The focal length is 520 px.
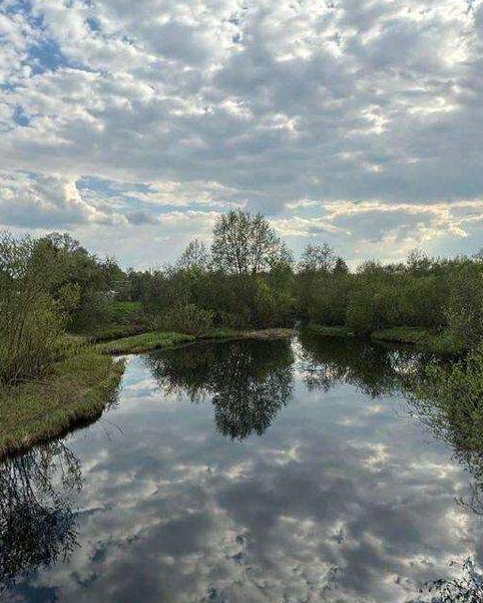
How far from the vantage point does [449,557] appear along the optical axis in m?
14.3

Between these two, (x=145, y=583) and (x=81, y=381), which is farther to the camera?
(x=81, y=381)

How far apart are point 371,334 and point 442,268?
1637 cm

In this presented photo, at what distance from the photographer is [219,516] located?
16.3 meters

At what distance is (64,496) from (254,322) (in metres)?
54.2

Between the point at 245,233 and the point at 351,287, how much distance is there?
647 inches

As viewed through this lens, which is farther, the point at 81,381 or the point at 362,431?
the point at 81,381

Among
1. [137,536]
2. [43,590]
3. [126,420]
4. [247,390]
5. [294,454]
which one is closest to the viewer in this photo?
[43,590]

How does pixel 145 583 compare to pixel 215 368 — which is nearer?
pixel 145 583

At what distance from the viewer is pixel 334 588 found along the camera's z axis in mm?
12807

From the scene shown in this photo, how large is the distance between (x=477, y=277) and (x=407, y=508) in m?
32.4

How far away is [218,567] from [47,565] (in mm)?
4289

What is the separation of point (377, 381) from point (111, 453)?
2271cm

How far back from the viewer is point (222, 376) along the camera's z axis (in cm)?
4048

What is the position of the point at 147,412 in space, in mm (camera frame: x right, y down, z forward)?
(-5351, 6209, 29137)

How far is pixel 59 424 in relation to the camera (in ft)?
77.2

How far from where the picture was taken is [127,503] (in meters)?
17.0

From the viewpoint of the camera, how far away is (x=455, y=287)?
4664 cm

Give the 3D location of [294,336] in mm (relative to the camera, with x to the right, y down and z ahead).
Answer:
(6698, 4425, 67696)

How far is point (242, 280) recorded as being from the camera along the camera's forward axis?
7000cm

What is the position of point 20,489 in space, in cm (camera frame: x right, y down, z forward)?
(-755, 642, 1746)

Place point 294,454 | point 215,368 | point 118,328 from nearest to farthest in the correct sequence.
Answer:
1. point 294,454
2. point 215,368
3. point 118,328

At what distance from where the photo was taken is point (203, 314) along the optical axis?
6389cm
